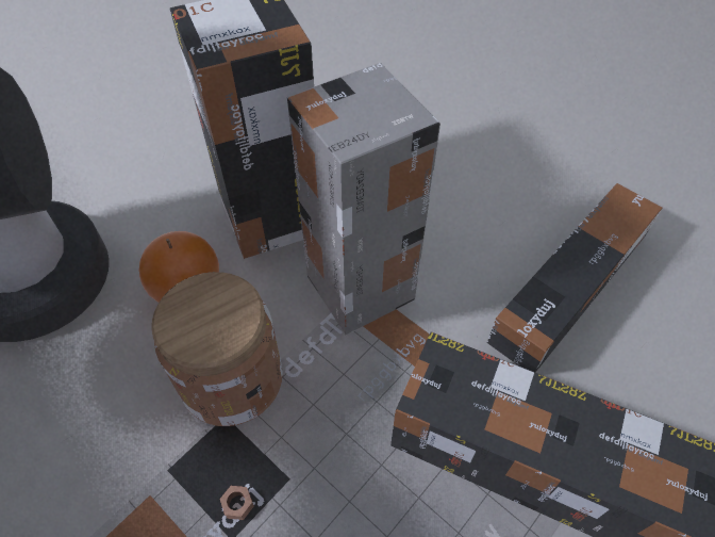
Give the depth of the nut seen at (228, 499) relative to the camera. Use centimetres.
41.2

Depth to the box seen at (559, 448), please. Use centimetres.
37.2

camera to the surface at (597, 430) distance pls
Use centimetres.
37.8

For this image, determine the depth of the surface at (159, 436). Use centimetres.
44.5

